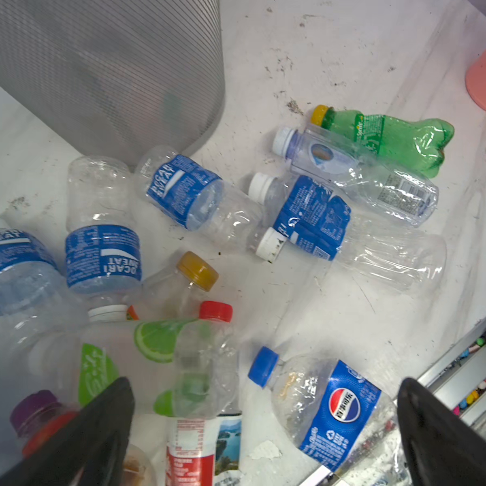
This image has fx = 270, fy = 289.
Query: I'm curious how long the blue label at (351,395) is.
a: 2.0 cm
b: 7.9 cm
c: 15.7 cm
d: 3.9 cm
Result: b
